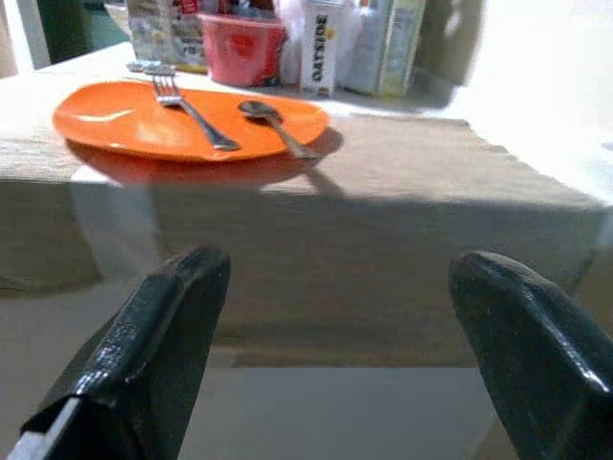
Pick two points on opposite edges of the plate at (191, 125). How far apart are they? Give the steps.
True span ≈ 21.1 cm
Opposite edges: (54, 109), (316, 140)
Span in the image = √((316 - 54)² + (140 - 109)²) = 264 px
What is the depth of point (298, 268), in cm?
29.6
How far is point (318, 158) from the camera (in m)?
0.32
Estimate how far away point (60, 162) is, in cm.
25.9
